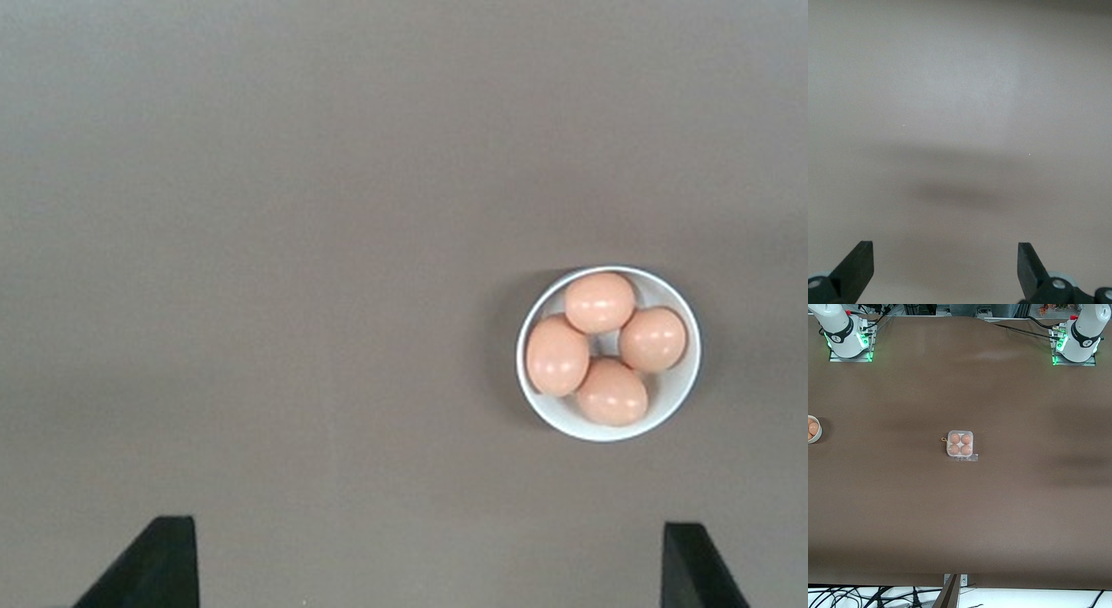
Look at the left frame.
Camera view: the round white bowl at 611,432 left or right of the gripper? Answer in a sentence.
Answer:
Relative to the gripper, the round white bowl at 611,432 is on the right.
